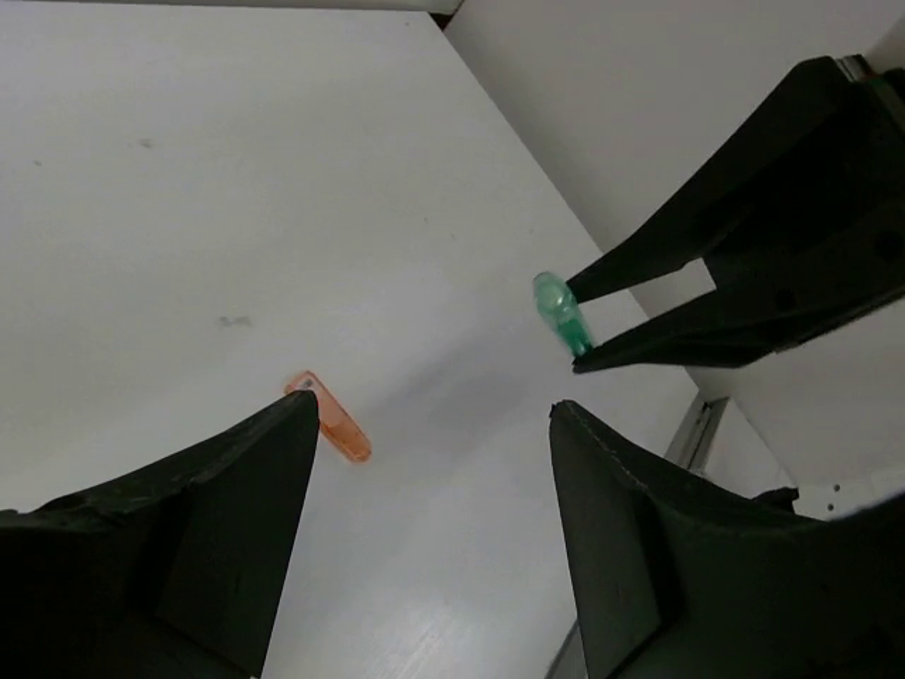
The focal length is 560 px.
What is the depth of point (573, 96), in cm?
81.1
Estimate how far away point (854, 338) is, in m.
0.73
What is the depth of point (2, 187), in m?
0.37
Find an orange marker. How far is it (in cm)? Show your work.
Position in the image: (341, 430)
Opposite edges: (294, 377), (368, 457)
Size in the image = sqrt((368 - 294)**2 + (457 - 377)**2) = 109 px
Real size ~ 8.6 cm
Depth = focal length * real size / size in the image = 560 * 8.6 / 109 = 44.2 cm
